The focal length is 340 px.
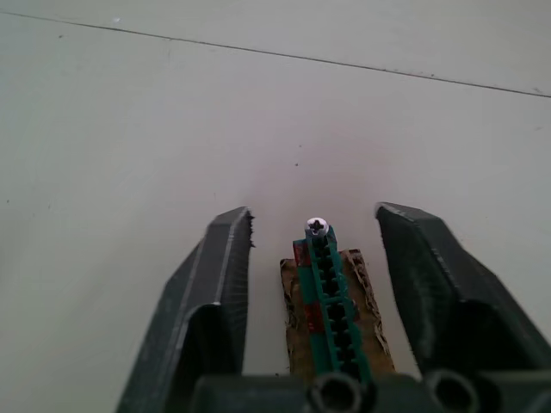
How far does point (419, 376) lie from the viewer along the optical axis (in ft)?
0.298

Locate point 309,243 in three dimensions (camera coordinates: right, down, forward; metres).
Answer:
(0.010, 0.011, 0.099)

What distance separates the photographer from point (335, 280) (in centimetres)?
9.2

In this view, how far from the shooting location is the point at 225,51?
0.592 feet

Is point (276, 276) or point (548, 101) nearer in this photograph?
point (276, 276)

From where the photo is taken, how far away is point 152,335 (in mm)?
59

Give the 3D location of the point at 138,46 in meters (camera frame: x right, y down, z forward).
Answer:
(-0.080, -0.094, 0.194)

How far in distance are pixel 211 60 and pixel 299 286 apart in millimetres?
134

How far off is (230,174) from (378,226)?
2.34 inches

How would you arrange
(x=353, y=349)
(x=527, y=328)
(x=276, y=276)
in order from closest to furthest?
(x=527, y=328)
(x=353, y=349)
(x=276, y=276)

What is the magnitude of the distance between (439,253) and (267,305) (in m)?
0.054

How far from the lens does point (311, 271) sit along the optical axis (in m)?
0.098

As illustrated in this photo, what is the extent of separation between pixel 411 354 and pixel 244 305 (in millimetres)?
46

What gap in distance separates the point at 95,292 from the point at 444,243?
4.05 inches

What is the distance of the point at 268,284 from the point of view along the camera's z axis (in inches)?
4.20

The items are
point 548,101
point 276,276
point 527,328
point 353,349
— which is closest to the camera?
point 527,328

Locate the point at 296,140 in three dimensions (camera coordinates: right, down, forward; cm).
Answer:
(0.9, -2.7, 13.9)

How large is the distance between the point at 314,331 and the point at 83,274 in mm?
80

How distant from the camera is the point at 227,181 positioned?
131mm

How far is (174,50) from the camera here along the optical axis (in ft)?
0.613

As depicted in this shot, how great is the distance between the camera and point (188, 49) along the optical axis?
186mm

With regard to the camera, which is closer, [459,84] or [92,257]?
[92,257]

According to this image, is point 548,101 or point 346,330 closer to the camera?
point 346,330
